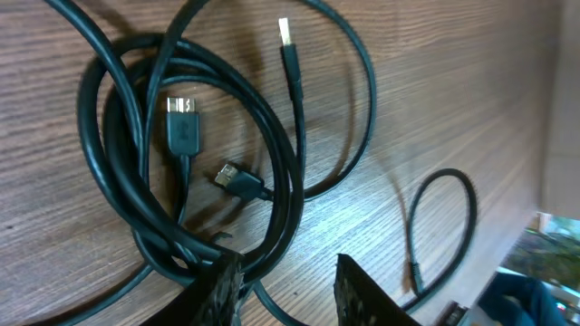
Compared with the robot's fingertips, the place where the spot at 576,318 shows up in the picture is lower.
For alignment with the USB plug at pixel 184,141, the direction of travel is left.
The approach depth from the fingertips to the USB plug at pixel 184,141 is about 2 inches.
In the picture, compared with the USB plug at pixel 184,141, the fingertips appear lower.
